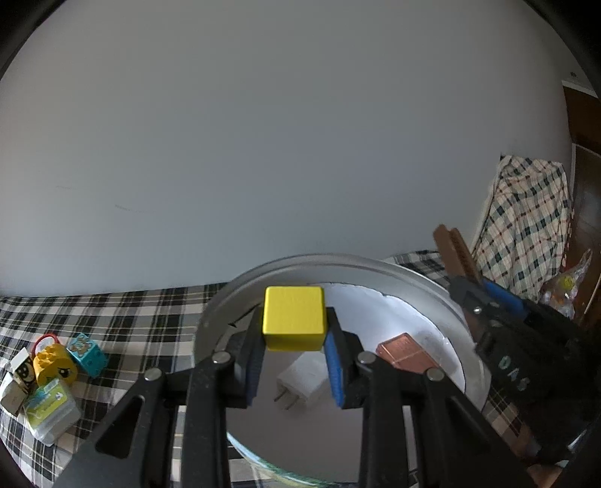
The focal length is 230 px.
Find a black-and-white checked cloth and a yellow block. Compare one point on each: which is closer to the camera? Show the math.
Black-and-white checked cloth: at (142, 329), depth: about 23.5 cm
Yellow block: at (295, 311), depth: about 9.7 cm
Compare the depths: 9.7 < 23.5
Closer to the camera: yellow block
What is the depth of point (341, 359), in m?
0.074
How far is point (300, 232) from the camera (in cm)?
34.5
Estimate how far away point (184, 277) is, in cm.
32.0
